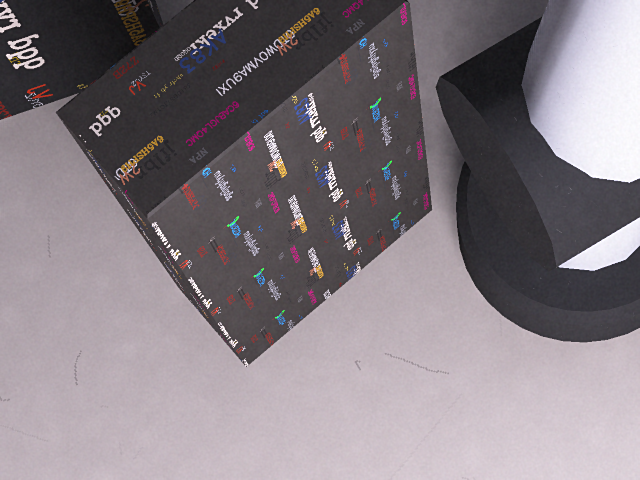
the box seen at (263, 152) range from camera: 460 millimeters.
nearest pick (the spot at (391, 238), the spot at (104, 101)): The spot at (104, 101).
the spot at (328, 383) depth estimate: 614 millimeters.
